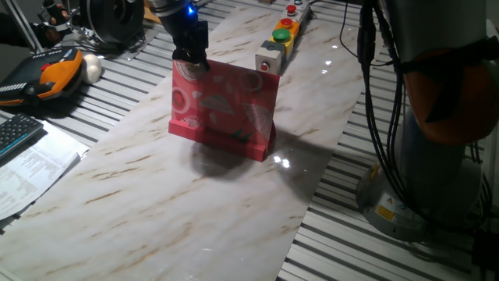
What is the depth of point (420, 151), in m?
0.666
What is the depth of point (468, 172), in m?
0.665
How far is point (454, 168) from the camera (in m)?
0.652
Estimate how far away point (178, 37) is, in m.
0.736
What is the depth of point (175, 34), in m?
0.731
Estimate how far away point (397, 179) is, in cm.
69.2
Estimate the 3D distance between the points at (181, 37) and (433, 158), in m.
0.542
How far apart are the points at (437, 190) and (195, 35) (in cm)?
57.5
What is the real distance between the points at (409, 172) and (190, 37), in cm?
51.1
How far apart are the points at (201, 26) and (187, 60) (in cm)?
9.5
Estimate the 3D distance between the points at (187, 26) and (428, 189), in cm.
55.9
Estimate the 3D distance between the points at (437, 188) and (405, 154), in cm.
8.3
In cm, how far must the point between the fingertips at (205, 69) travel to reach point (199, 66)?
2.8
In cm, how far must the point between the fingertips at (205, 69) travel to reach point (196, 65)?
3.0
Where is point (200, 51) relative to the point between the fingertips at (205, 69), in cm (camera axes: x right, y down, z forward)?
-0.7, -3.4, -3.3
